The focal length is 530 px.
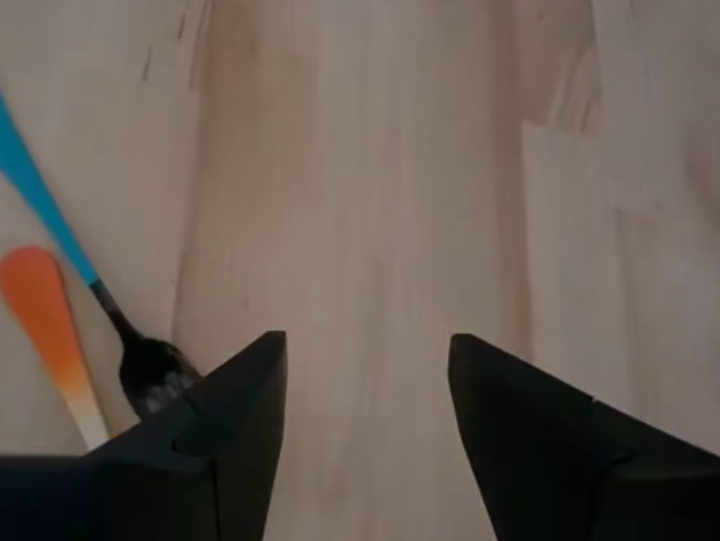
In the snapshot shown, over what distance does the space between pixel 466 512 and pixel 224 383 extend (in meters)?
0.14

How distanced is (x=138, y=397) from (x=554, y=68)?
0.748 ft

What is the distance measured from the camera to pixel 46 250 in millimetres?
160

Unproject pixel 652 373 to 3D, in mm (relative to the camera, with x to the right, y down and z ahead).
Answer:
(123, 43, 226)

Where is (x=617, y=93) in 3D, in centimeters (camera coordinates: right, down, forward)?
(12.4, -8.6, 26.0)

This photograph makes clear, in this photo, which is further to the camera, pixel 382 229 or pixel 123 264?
pixel 382 229

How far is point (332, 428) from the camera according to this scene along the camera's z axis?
0.18m

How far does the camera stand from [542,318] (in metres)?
0.21

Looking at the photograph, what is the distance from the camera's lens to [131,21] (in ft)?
0.62

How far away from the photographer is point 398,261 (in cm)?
20.0

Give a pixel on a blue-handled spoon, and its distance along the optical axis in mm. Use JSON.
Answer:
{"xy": [13, 157], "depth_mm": 163}

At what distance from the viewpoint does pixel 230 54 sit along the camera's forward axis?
0.20 m

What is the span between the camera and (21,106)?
0.17m

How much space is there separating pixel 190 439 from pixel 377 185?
6.15 inches

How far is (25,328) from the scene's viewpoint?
0.15 m

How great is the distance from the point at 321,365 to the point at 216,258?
0.05 m

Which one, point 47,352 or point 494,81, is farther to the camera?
point 494,81

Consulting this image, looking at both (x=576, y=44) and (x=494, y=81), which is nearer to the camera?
(x=494, y=81)
